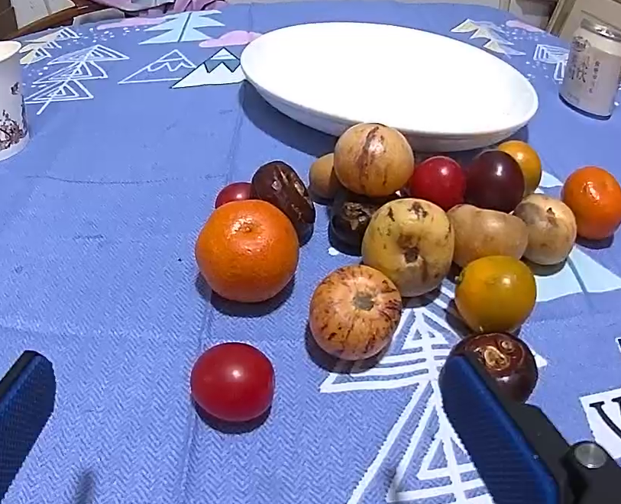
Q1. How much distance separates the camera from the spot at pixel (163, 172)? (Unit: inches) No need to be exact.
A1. about 12 in

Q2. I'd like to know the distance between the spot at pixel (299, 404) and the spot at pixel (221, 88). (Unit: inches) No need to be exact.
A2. about 12 in

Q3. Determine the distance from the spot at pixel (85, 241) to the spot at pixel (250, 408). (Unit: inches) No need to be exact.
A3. about 6 in

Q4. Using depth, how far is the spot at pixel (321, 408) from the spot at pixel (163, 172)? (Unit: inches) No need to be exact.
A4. about 8 in

